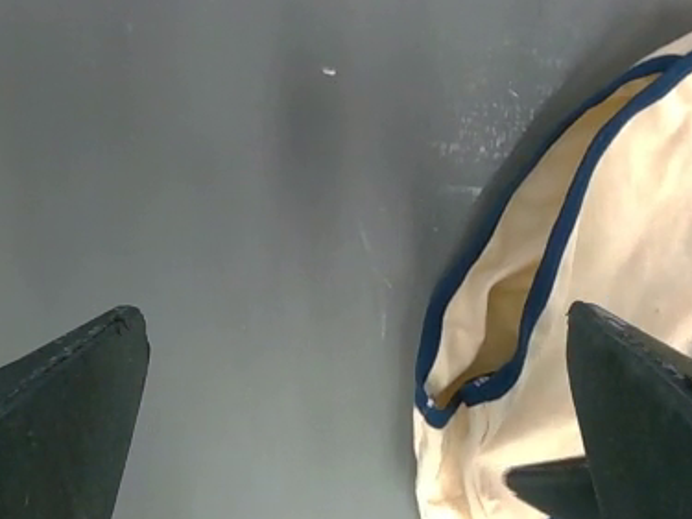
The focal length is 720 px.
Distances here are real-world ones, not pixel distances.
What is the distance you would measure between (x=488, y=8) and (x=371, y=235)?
0.09 metres

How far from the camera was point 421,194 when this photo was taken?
0.27 m

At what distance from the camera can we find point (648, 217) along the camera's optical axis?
27.8cm

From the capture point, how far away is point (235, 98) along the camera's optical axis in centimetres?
24.8

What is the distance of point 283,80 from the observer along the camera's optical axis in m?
0.25

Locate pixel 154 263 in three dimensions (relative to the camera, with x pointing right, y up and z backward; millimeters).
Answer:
(-69, -1, -258)

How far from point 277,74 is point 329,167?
0.04 metres

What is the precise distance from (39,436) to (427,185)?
18.9cm

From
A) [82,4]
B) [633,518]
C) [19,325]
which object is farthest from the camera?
[19,325]

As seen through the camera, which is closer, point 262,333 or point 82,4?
point 82,4

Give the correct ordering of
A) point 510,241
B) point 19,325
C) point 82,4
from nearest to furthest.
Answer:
point 82,4
point 19,325
point 510,241

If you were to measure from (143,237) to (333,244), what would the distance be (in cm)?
6.8

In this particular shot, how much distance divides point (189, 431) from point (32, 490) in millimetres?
182

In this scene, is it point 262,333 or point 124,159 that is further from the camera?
point 262,333

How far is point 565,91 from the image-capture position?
267 mm

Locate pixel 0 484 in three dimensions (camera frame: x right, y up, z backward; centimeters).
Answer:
(-4.3, -2.8, -9.1)

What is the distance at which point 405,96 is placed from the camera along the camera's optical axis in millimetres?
257

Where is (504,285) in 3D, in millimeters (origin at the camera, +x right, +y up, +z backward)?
(60, -9, -272)

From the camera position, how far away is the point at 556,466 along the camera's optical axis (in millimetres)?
244

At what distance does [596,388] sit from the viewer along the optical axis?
131mm

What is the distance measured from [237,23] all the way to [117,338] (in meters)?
0.14

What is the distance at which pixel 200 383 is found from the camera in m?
0.27

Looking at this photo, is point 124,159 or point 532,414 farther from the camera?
point 532,414
